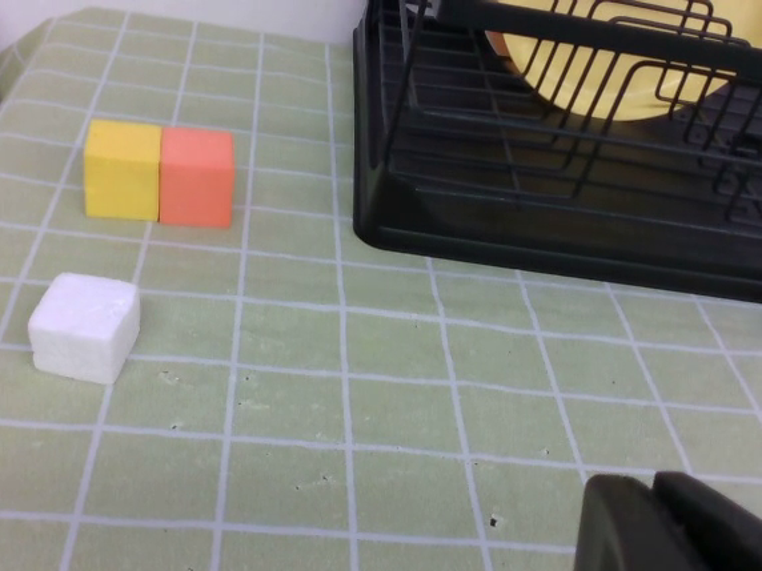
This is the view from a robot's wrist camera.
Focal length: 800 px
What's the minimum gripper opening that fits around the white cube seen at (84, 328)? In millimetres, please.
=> approximately 43 millimetres
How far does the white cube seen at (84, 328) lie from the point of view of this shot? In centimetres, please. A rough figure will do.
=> approximately 32 centimetres
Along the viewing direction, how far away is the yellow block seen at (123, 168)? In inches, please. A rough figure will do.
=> approximately 16 inches
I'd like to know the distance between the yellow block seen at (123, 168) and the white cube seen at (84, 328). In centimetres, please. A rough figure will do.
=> approximately 11 centimetres
